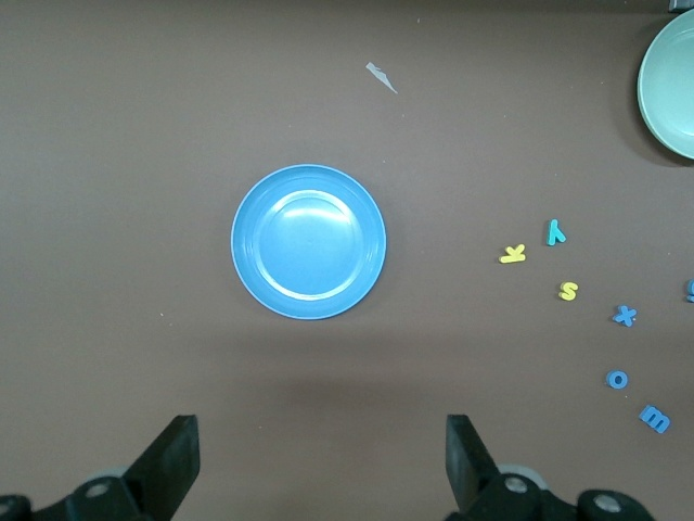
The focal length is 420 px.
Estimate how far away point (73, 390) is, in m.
0.567
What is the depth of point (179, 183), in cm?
55.4
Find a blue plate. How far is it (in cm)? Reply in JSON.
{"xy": [307, 230], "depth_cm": 55.4}
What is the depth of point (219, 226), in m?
0.558
